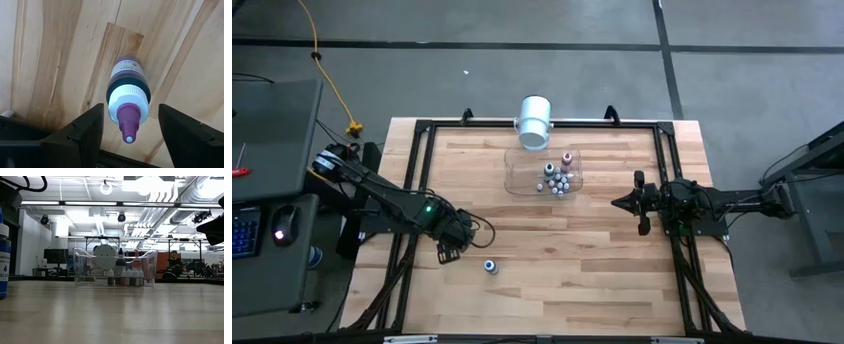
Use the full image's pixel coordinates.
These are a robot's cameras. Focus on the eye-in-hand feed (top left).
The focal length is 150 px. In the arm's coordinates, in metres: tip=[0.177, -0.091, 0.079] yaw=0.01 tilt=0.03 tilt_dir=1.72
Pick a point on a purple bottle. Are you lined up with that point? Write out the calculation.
Purple bottle: pixel (127, 88)
Going straight down, the gripper lands at: (134, 112)
Error right in the picture ≈ -0.006 m
Error up in the picture ≈ 0.020 m
Picture right, in the arm's axes = (cos(yaw), sin(yaw)) = (cos(0.01), sin(0.01)) = (1.000, 0.010)
Picture up, in the arm's axes = (-sin(yaw), cos(yaw)) = (-0.010, 1.000)
Move = error right × picture right + error up × picture up = -0.006 × (1.000, 0.010) + 0.020 × (-0.010, 1.000) = (-0.006, 0.020) m
Goal = tip + move = (0.177, -0.091) + (-0.006, 0.020) = (0.171, -0.071) m
Length of the move = √((-0.006)² + 0.020²) = 0.021 m
Lined up (within 0.02 m)? 0.021 ≥ 0.02, so no
